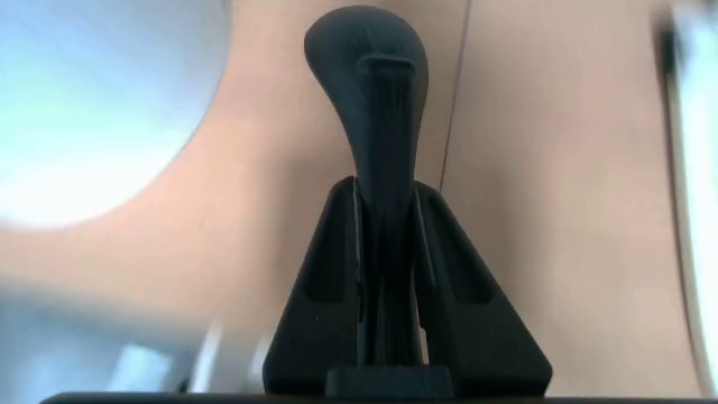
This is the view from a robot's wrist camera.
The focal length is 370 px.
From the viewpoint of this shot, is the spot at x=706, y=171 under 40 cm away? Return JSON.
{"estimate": true}

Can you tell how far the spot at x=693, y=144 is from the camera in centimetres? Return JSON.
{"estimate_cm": 17.2}

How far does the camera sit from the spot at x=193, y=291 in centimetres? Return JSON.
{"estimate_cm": 18.9}

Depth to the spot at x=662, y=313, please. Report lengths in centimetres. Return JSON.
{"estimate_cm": 16.5}

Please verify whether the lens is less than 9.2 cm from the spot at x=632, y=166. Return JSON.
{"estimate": false}

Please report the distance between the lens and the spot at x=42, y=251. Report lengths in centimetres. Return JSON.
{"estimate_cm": 20.3}

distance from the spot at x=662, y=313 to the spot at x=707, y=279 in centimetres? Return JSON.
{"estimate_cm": 2.3}

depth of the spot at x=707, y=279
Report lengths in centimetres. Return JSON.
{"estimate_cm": 15.8}

